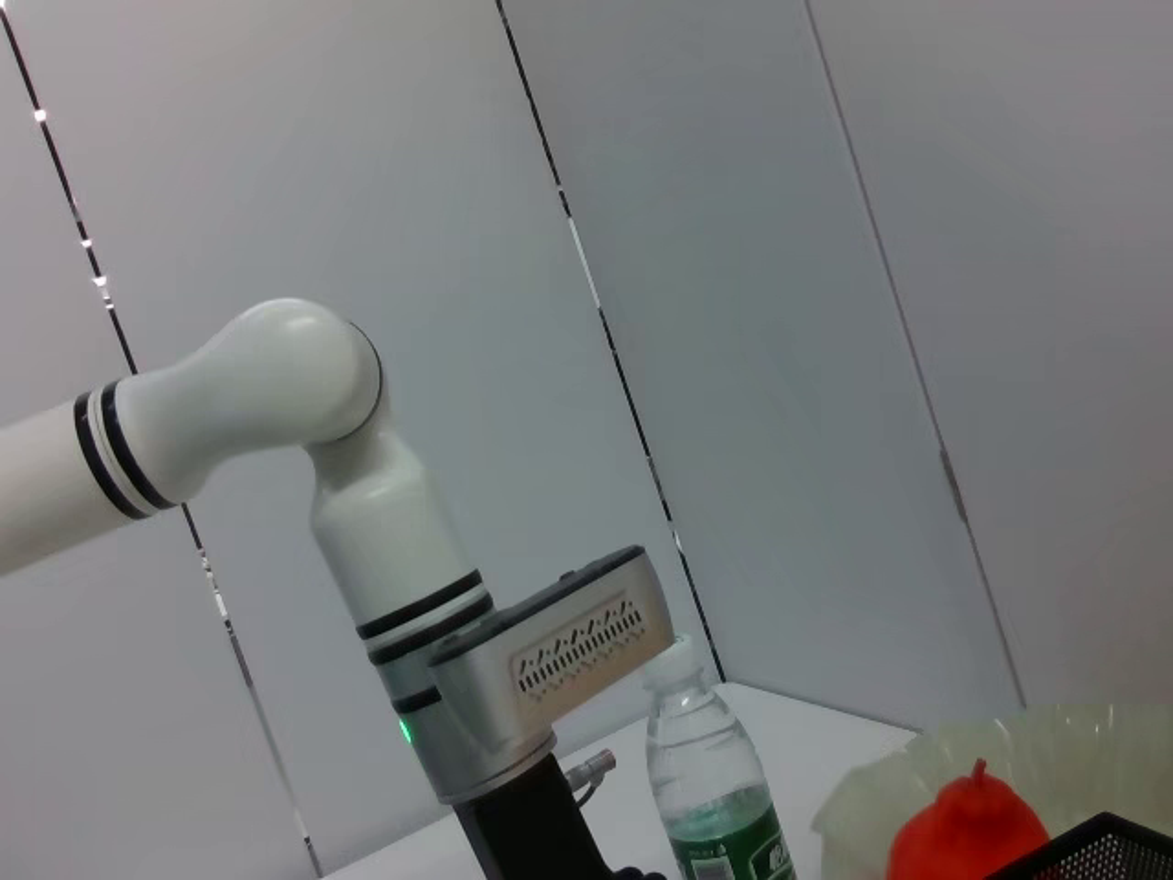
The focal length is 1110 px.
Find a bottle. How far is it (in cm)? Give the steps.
Location: (706, 787)
Opposite edges: (651, 787), (755, 752)
Apparent span = √((755 - 651)² + (787 - 752)²) = 110 px
True span ≈ 5.9 cm
Distance = focal length × true span / apparent span = 1110 × 5.9 / 110 = 59.5 cm
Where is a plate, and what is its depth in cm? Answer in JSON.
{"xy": [1047, 750], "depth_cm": 64.8}
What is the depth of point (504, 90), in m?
1.033
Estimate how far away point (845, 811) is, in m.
0.624
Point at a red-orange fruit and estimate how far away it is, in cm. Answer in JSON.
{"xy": [964, 825], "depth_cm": 54.8}
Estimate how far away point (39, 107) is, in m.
0.878
